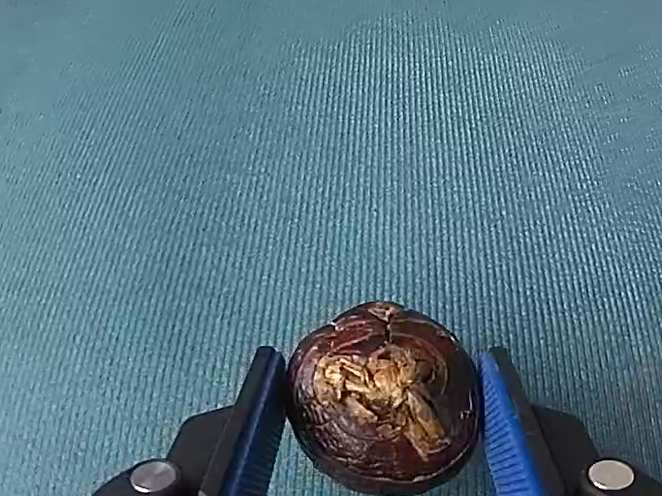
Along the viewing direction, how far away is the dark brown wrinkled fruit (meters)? around 0.102 m
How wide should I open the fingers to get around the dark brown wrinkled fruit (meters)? around 0.035 m
